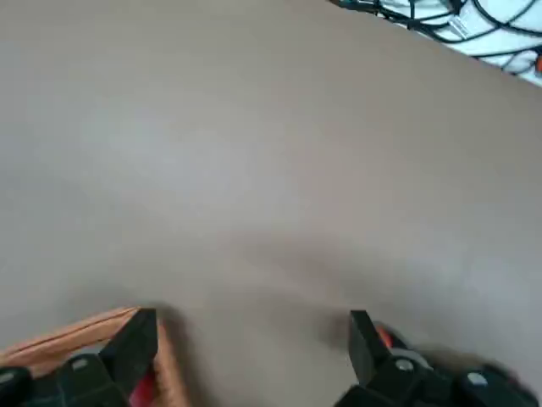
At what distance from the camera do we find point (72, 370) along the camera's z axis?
9.4 centimetres

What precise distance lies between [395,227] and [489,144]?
0.549ft

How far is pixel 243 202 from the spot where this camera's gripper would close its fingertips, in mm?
281

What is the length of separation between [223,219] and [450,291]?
311 millimetres

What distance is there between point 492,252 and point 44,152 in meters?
0.604

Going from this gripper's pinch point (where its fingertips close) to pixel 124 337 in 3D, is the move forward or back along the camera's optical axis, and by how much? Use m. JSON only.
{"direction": "back", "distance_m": 0.041}

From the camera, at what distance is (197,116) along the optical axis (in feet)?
1.410

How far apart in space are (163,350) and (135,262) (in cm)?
11.6

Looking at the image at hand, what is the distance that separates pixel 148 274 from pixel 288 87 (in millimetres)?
305

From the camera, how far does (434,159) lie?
1.413 ft

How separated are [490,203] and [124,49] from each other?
524 millimetres

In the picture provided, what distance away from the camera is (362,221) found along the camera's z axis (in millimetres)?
429

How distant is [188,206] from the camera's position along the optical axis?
42.9cm

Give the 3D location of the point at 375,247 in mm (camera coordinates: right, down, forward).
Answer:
(135, 51, 429)

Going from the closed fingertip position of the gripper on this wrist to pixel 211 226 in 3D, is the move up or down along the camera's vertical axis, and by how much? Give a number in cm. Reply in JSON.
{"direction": "up", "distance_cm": 2.6}

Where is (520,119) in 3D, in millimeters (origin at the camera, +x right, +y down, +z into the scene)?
(329, -118, 432)

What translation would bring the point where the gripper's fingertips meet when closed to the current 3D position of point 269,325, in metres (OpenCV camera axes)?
(0.005, 0.101, 0.271)

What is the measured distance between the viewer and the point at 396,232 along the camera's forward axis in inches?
16.89

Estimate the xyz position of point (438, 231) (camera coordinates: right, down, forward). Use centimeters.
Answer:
(21.8, 3.0, 42.9)

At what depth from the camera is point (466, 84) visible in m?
0.432

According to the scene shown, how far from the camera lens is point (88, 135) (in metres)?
0.429

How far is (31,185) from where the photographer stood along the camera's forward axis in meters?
0.428
